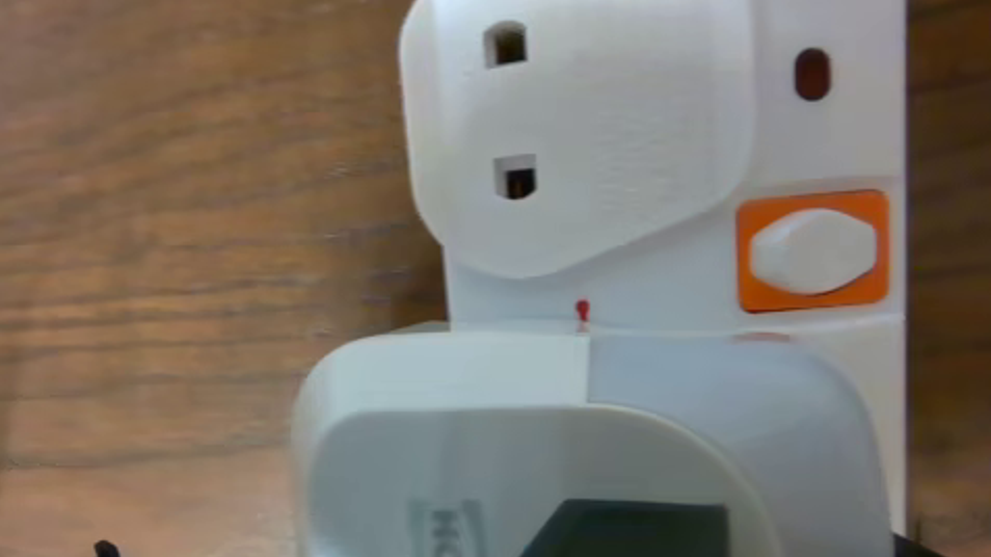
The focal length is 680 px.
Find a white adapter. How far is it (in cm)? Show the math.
Position in the image: (657, 117)
Edge pixels: (339, 351), (902, 351)
Size in pixels = 902 - 339 = 563 px
Real size ≈ 7.8 cm
Distance = focal length * real size / size in pixels = 680 * 7.8 / 563 = 9.4 cm
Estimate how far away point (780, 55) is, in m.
0.087
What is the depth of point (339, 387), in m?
0.081
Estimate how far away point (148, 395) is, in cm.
15.8
